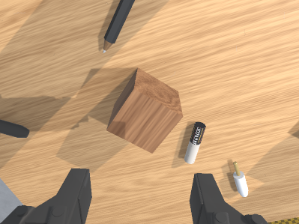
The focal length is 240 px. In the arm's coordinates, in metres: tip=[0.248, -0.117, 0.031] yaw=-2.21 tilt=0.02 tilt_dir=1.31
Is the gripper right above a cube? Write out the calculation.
Cube: pixel (145, 112)
Going straight down, the gripper lands at: (145, 127)
Offset right in the picture ≈ 0.000 m
Offset up in the picture ≈ 0.014 m
Picture right, in the arm's axes = (cos(yaw), sin(yaw)) = (cos(-2.21), sin(-2.21)) = (-0.597, -0.803)
Picture up, in the arm's axes = (-sin(yaw), cos(yaw)) = (0.803, -0.597)
Move = offset right × picture right + offset up × picture up = 0.000 × (-0.597, -0.803) + 0.014 × (0.803, -0.597) = (0.011, -0.008) m
New position = tip + move = (0.248, -0.117) + (0.011, -0.008) = (0.259, -0.125) m
Length of the move = √(0.011² + (-0.008)²) = 0.014 m
Lined up (within 0.02 m)? 0.014 < 0.02, so yes
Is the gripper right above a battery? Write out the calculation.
Battery: pixel (195, 142)
Going straight down, the gripper lands at: (145, 127)
Offset right in the picture ≈ 0.048 m
Offset up in the picture ≈ -0.036 m
Picture right, in the arm's axes = (cos(yaw), sin(yaw)) = (cos(-2.21), sin(-2.21)) = (-0.597, -0.803)
Picture up, in the arm's axes = (-sin(yaw), cos(yaw)) = (0.803, -0.597)
Move = offset right × picture right + offset up × picture up = 0.048 × (-0.597, -0.803) + (-0.036) × (0.803, -0.597) = (-0.058, -0.017) m
New position = tip + move = (0.248, -0.117) + (-0.058, -0.017) = (0.190, -0.134) m
Length of the move = √((-0.058)² + (-0.017)²) = 0.060 m
Lined up (within 0.02 m)? 0.060 ≥ 0.02, so no
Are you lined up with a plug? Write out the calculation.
Plug: pixel (240, 180)
Going straight down, the gripper lands at: (145, 127)
Offset right in the picture ≈ 0.100 m
Offset up in the picture ≈ -0.080 m
Picture right, in the arm's axes = (cos(yaw), sin(yaw)) = (cos(-2.21), sin(-2.21)) = (-0.597, -0.803)
Picture up, in the arm's axes = (-sin(yaw), cos(yaw)) = (0.803, -0.597)
Move = offset right × picture right + offset up × picture up = 0.100 × (-0.597, -0.803) + (-0.080) × (0.803, -0.597) = (-0.124, -0.033) m
New position = tip + move = (0.248, -0.117) + (-0.124, -0.033) = (0.124, -0.150) m
Length of the move = √((-0.124)² + (-0.033)²) = 0.128 m
Lined up (within 0.02 m)? 0.128 ≥ 0.02, so no
